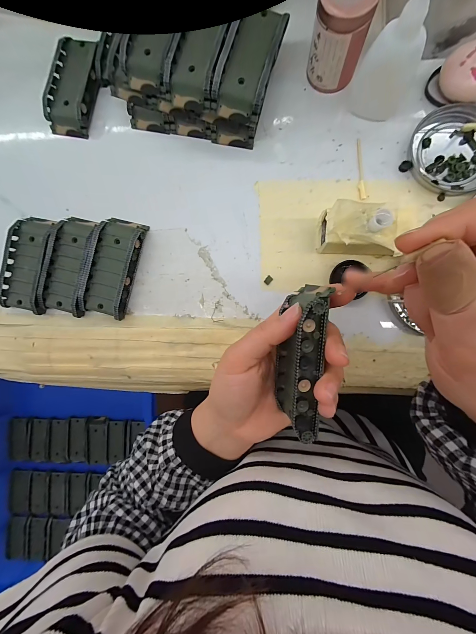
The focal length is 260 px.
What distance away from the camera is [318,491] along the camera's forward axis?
0.19m

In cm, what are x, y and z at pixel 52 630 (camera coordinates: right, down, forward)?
(-9.9, 16.7, 14.0)

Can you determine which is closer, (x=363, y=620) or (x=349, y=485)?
(x=363, y=620)

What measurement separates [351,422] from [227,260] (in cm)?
28.0

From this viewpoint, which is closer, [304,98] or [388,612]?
[388,612]

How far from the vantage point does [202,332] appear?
0.26 m

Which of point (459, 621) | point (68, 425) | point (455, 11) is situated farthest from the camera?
point (68, 425)

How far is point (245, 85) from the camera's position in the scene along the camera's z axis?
22.8cm

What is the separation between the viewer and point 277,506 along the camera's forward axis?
0.579 feet

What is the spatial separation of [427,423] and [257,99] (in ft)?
0.95

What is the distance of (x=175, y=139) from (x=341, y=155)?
0.17m

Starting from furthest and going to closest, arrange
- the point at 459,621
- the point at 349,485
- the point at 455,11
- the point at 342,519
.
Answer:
the point at 455,11 > the point at 349,485 > the point at 342,519 > the point at 459,621

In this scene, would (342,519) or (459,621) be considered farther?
(342,519)

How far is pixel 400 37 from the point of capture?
0.19 metres

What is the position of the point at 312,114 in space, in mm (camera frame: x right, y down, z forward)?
(73, -198, 258)

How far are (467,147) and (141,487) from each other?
0.44 m

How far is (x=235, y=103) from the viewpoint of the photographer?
0.756ft

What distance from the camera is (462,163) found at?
239 millimetres

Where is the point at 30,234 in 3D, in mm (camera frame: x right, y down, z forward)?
(-213, -84, 271)

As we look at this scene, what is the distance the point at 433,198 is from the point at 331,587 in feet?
0.99

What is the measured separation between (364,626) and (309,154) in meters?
0.34

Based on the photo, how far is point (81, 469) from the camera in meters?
0.57

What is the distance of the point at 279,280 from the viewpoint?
0.26m
